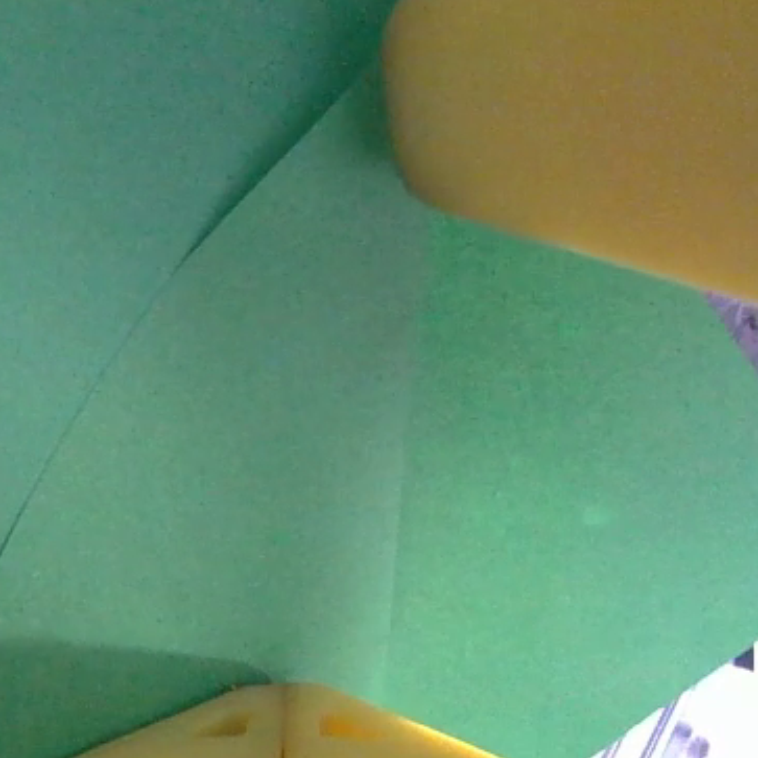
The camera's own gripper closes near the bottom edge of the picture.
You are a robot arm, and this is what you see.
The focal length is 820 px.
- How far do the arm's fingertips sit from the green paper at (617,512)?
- 5.0 centimeters.
